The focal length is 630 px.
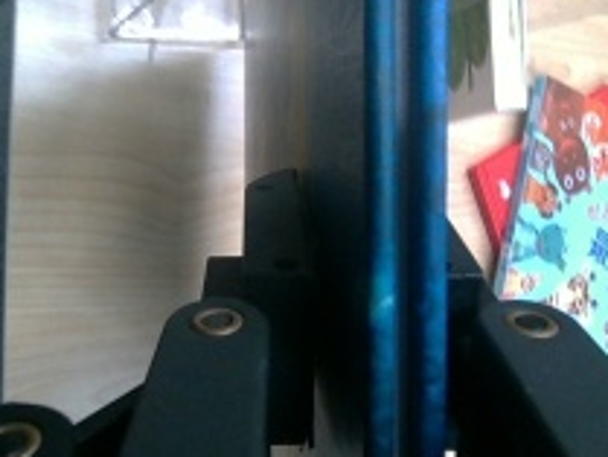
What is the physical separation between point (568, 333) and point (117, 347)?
0.31 metres

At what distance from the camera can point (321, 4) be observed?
91 millimetres

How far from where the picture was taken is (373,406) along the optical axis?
0.227 ft

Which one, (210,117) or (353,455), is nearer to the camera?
(353,455)

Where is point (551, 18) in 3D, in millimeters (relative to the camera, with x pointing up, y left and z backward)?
(123, -144, -373)

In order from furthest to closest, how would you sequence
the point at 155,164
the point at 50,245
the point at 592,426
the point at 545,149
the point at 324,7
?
the point at 545,149 → the point at 155,164 → the point at 50,245 → the point at 324,7 → the point at 592,426

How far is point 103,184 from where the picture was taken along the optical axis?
337 millimetres

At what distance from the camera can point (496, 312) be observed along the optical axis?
0.08 meters

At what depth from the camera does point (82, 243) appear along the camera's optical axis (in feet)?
1.09

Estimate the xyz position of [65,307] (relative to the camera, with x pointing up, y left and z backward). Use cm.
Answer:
(-4.2, 12.7, -33.0)

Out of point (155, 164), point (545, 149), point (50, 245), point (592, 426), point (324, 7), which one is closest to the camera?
point (592, 426)

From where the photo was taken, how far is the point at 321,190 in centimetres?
9.3

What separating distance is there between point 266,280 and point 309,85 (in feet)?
0.11

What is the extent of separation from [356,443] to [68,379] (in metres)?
0.30

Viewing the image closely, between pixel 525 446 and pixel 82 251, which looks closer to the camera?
pixel 525 446

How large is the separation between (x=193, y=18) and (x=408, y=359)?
32.6cm

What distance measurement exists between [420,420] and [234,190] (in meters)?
0.31

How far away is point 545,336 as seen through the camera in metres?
0.07

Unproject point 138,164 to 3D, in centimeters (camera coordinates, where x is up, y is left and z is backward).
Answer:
(3.6, 9.2, -34.6)

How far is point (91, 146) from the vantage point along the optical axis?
1.091 ft

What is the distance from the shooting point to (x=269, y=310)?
0.278 feet

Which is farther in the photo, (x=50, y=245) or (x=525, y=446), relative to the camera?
(x=50, y=245)
